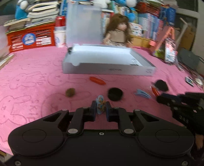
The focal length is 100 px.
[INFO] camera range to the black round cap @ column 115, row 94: 7.9 in
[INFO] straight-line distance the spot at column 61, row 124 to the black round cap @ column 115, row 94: 5.7 in
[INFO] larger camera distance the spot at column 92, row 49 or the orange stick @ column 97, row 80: the spot at column 92, row 49
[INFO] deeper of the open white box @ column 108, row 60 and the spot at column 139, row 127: the open white box @ column 108, row 60
